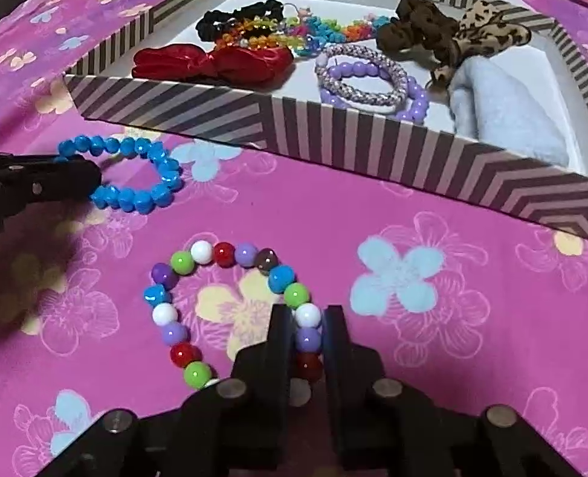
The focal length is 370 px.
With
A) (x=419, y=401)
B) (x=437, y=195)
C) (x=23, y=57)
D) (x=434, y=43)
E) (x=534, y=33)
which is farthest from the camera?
(x=23, y=57)

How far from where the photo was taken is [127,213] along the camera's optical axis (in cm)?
16.5

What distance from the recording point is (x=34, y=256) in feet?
0.501

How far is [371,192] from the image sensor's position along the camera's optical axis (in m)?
0.164

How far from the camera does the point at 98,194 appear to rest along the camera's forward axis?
166mm

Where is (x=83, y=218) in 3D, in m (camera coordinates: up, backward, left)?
(0.009, -0.165, 0.106)

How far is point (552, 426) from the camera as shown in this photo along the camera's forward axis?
0.323 feet

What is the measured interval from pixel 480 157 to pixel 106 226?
0.169m

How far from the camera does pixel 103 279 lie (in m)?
0.145

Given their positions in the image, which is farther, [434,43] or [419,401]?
[434,43]

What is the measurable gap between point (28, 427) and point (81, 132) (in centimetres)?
18.1

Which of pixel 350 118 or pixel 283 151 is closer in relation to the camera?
pixel 350 118

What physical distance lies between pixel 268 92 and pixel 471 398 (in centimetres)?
19.3

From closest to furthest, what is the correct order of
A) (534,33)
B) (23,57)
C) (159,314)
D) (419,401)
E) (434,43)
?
(419,401) → (159,314) → (434,43) → (534,33) → (23,57)

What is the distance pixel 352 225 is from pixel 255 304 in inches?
2.06

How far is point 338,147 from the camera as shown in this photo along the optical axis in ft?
0.519

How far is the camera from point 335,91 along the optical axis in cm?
18.8

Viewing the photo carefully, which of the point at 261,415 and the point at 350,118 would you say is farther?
the point at 350,118

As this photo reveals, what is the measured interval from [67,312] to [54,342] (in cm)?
1.5

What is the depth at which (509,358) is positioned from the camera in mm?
117

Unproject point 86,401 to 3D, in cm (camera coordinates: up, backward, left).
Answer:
(-6.3, -11.5, 7.9)

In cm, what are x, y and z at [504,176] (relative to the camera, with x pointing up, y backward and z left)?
(2.5, -13.4, -8.7)

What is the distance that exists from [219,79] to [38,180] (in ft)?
0.424
